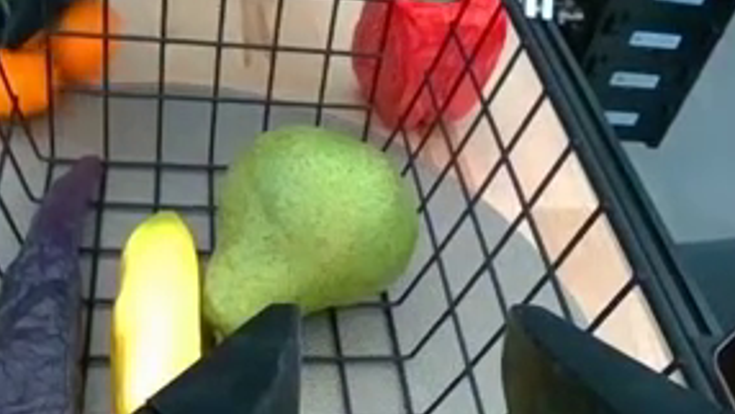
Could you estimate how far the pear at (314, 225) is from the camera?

31.4 cm

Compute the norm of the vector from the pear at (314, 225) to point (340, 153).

3.1 cm

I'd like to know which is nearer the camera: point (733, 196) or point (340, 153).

Point (340, 153)

